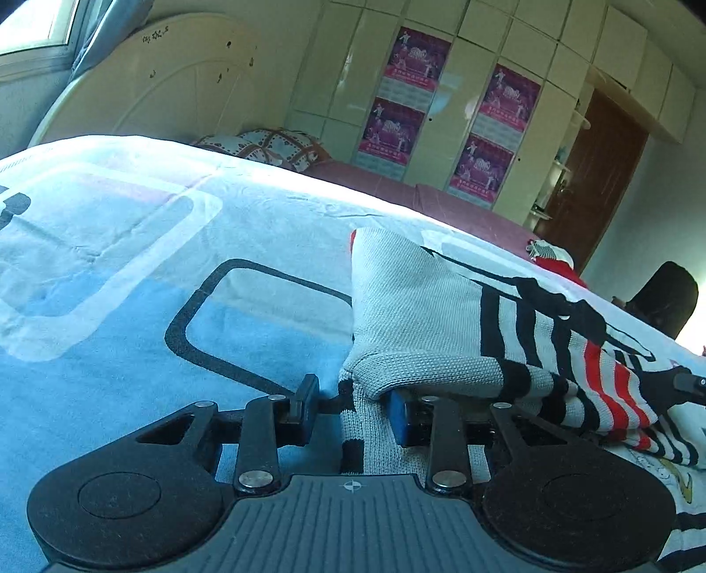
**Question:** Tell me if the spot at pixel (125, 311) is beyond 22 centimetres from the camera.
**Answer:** no

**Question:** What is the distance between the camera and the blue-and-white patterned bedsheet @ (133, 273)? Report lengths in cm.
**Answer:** Depth: 16.2 centimetres.

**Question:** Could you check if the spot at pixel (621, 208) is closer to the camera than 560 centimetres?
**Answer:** yes

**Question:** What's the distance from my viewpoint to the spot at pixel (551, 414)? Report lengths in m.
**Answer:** Around 0.149 metres.

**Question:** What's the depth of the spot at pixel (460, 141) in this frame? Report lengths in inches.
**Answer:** It's roughly 87.1 inches from the lens.

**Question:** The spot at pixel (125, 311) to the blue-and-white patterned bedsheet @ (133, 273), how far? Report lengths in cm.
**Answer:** Around 3.2 centimetres.

